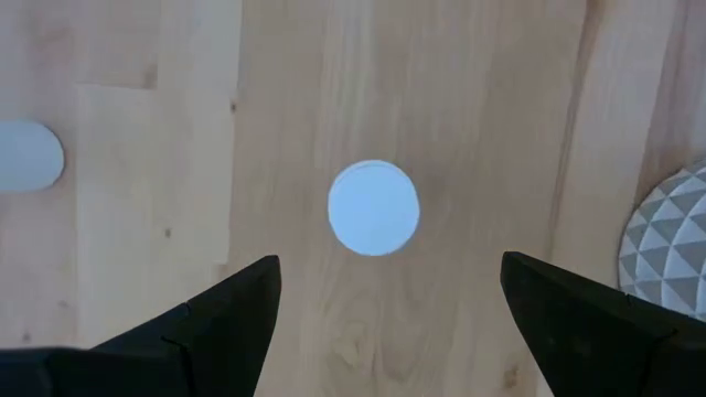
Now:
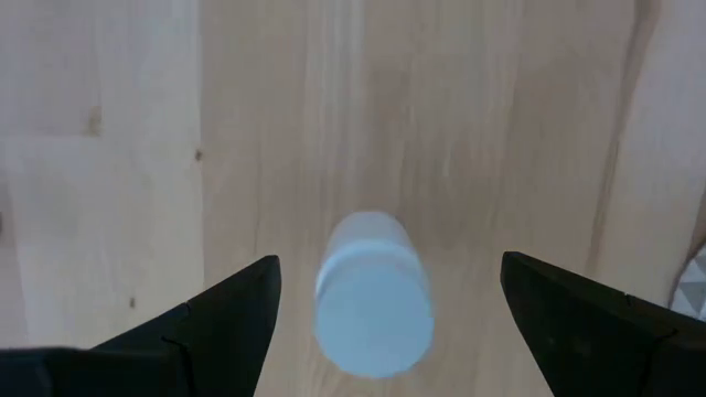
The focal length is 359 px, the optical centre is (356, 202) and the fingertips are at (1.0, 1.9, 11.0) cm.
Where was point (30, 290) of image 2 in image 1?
[84, 223]
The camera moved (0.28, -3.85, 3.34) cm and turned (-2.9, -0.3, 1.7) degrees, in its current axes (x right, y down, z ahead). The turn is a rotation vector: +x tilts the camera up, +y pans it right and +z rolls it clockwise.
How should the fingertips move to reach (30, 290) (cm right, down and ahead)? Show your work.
In image 1: (84, 223)
Lens distortion: small
With the camera's turn undone = (84, 223) rotated by (2.9, 0.3, -1.7) degrees = (88, 213)
Parallax in y = 213 - 290 = -77 px
Pixels from centre = 213 - 202 = 11 px
Depth = (focal length * move down - pixels from centre * move ahead) / parallax = (359 * (-3.85) - 11 * 3.34) / (-77) = (-1382.15 - 36.74) / (-77) = -1418.89 / (-77) = 18.4 cm
Right of the camera: about -16.9 cm
Down from the camera: about 4.6 cm
Offset = (right, down, depth) - fingertips = (-16.9, 4.6, 18.4) - (1.0, 1.9, 11.0) = (-17.9, 2.7, 7.4) cm
Would the fingertips close on that exact spot? no
